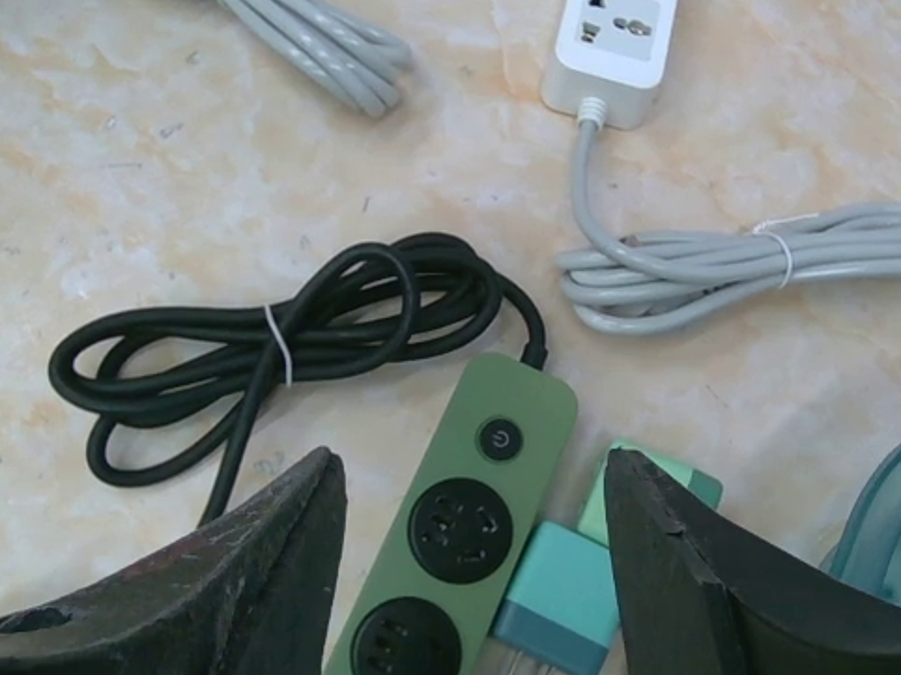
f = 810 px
The distance separating the green power strip at pixel (415, 631) from the fingertips is 144 mm.
